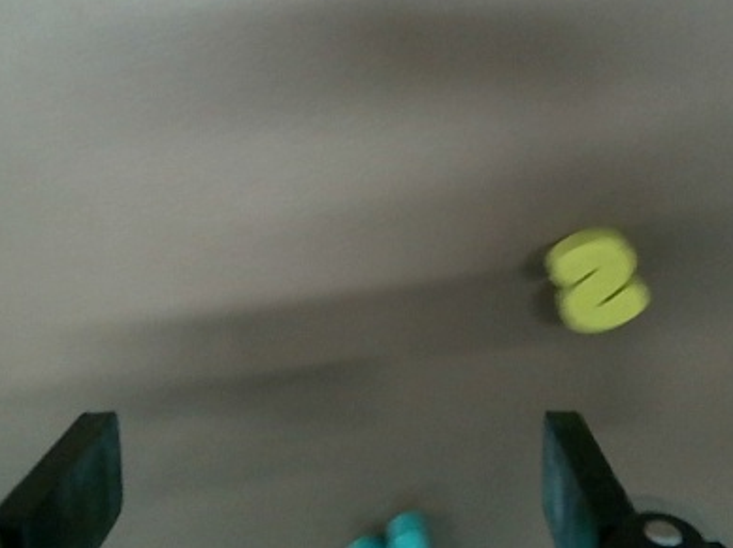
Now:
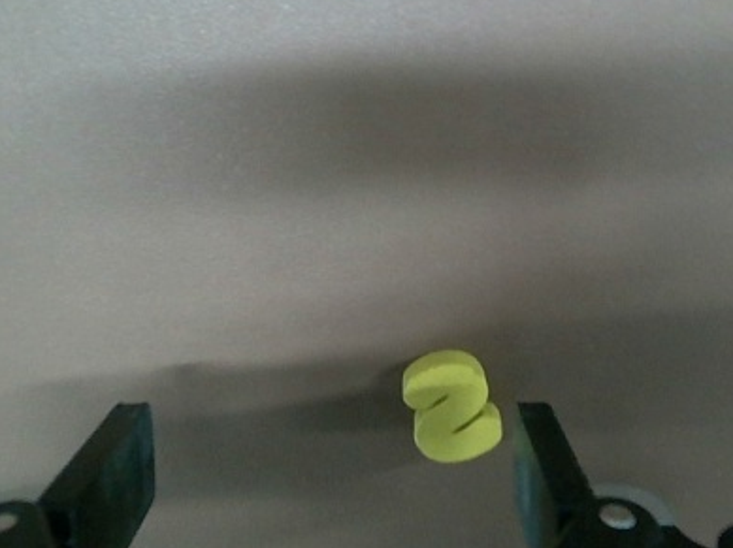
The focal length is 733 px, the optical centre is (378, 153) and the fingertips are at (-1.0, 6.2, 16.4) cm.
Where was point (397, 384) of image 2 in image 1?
[541, 265]
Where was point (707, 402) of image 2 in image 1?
out of view
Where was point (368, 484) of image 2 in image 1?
[517, 359]
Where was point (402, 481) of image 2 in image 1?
[547, 357]
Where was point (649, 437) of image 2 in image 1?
out of view
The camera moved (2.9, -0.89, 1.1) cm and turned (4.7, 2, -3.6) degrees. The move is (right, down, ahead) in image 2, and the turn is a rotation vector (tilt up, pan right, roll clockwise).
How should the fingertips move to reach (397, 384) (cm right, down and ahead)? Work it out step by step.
In image 1: (541, 265)
Lens distortion: small
Without the rotation = (541, 265) rotated by (-4.7, -2, 3.6) degrees = (508, 336)
Parallax in x = 508 - 397 = 111 px
Pixels from centre = 508 - 378 = 130 px
Depth = (focal length * move right - pixels from centre * move ahead) / parallax = (733 * 2.9 - 130 * 1.1) / 111 = (2125.7 - 143) / 111 = 1982.7 / 111 = 17.9 cm
Right of the camera = (x - centre x) * depth / focal length = (397 - 378) * 17.9 / 733 = 0.5 cm
Down from the camera = (y - centre y) * depth / focal length = (384 - 153) * 17.9 / 733 = 5.6 cm
Offset = (right, down, depth) - fingertips = (0.5, 5.6, 17.9) - (-1.0, 6.2, 16.4) = (1.5, -0.6, 1.5) cm
Is that point where the fingertips would close? no
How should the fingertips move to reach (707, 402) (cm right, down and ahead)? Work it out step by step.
In image 1: out of view, so can't triangulate
Estimated depth ≈ 17.6 cm
Right of the camera = (x - centre x) * depth / focal length = (707 - 378) * 17.6 / 733 = 7.9 cm
Down from the camera = (y - centre y) * depth / focal length = (402 - 153) * 17.6 / 733 = 6.0 cm
Offset = (right, down, depth) - fingertips = (7.9, 6.0, 17.6) - (-1.0, 6.2, 16.4) = (8.9, -0.2, 1.2) cm
Is that point where the fingertips would close? no
